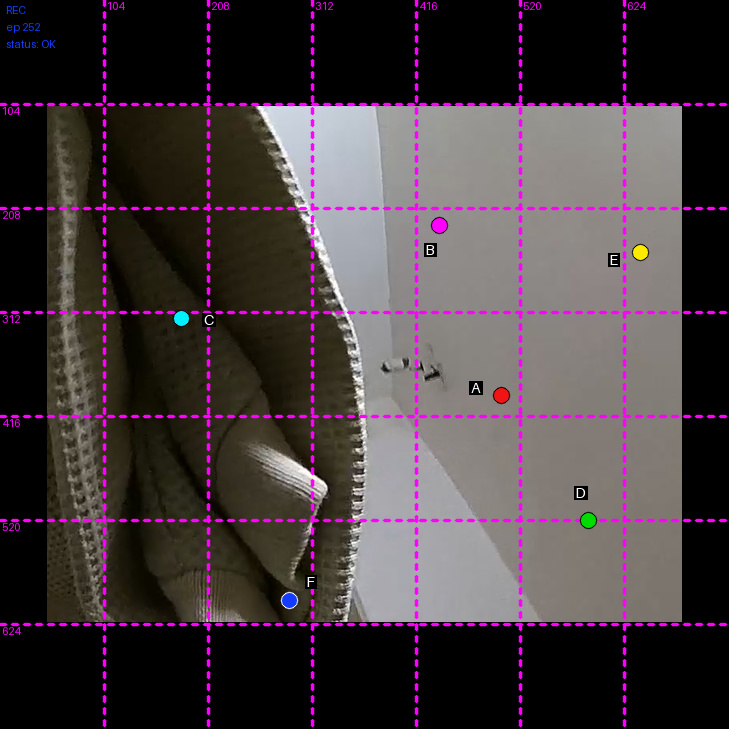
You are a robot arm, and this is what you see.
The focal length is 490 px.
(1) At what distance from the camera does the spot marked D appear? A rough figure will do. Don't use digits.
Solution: Seventy centimetres.
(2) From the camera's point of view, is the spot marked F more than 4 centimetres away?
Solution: Yes.
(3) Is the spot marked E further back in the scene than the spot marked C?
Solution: Yes.
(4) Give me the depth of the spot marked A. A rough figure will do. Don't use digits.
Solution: Eighty-nine centimetres.
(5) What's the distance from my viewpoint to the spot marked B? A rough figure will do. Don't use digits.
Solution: Ninety-four centimetres.
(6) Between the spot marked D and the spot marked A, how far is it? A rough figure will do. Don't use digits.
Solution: Twenty-eight centimetres.
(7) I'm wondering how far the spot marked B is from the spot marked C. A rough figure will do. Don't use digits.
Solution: Ninety-three centimetres.
